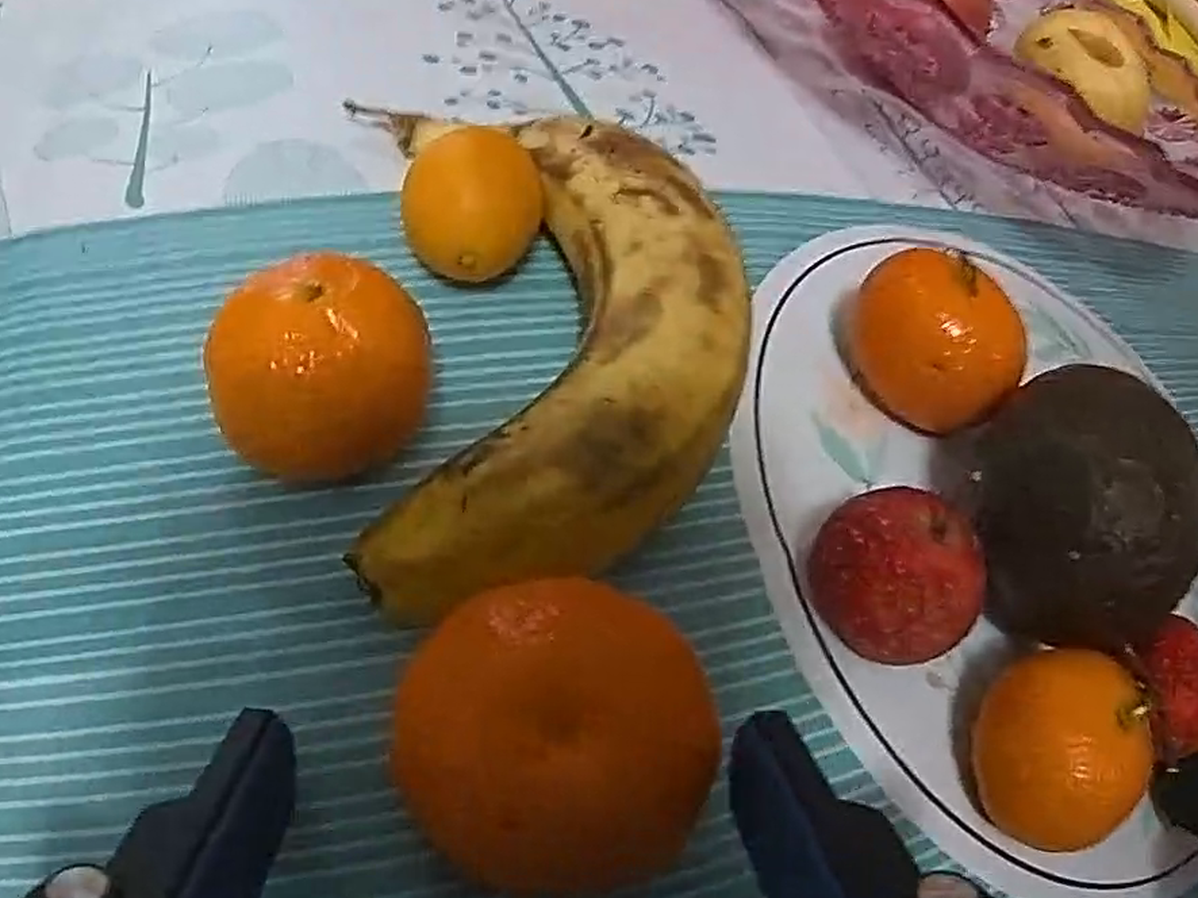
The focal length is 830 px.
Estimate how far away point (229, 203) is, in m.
0.185
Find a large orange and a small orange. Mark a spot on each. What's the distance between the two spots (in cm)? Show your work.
Large orange: pixel (555, 736), depth ≈ 9.9 cm
Small orange: pixel (473, 200), depth ≈ 16.3 cm
Offset across the image ≈ 9.2 cm
Depth offset = 16.3 - 9.9 = 6.4 cm
Distance = √(offset across the image² + depth offset²) = √(9.2² + 6.4²) = 11.2 cm
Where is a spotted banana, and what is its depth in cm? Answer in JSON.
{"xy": [615, 356], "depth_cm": 14.2}
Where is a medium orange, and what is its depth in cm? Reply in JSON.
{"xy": [318, 363], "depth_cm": 12.7}
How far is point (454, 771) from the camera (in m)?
0.100
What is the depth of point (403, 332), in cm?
13.5
